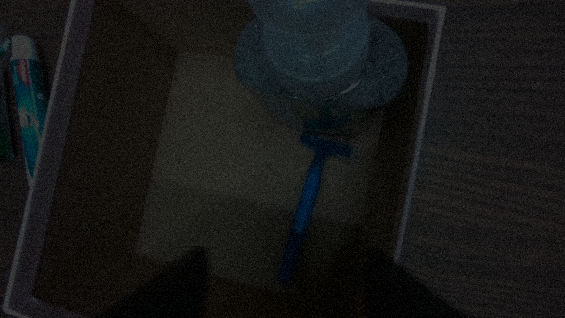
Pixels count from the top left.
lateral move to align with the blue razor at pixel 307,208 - right: 20 mm
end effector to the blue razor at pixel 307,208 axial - 107 mm
